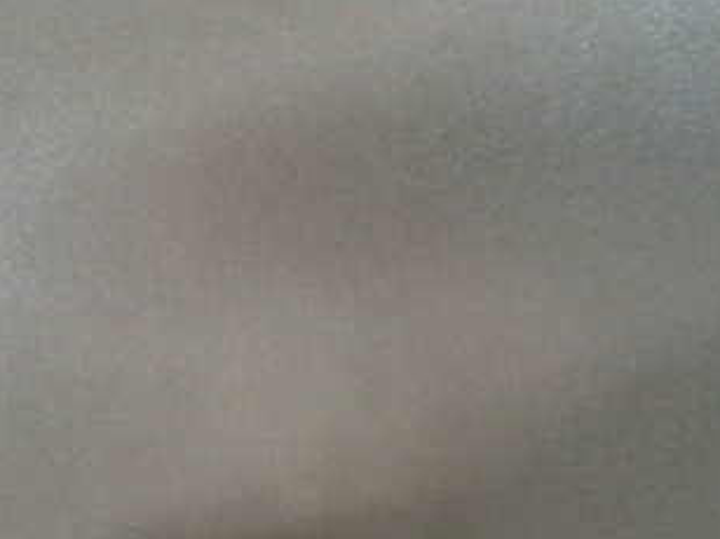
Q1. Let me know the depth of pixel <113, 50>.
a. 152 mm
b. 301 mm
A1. a.

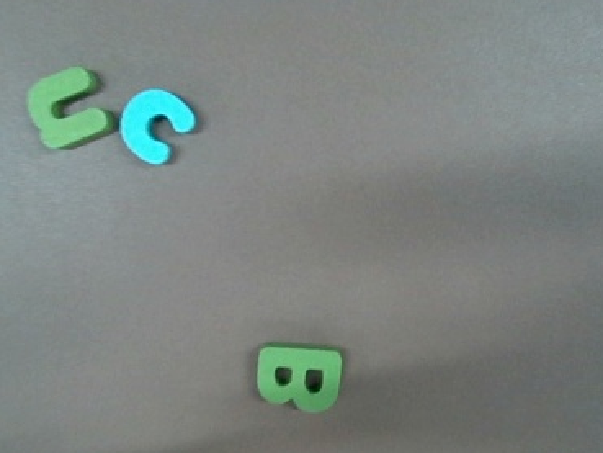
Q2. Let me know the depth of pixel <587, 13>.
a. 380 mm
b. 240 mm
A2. b.

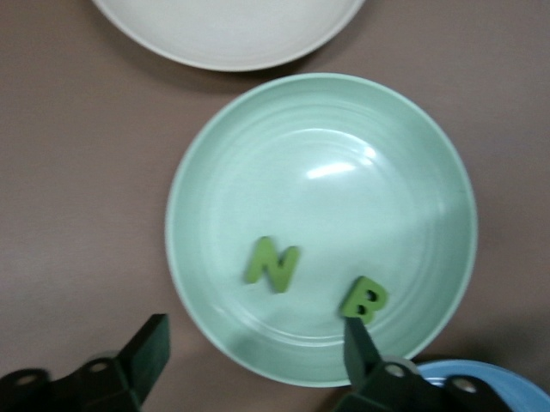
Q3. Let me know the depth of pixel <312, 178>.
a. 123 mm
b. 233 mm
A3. b.

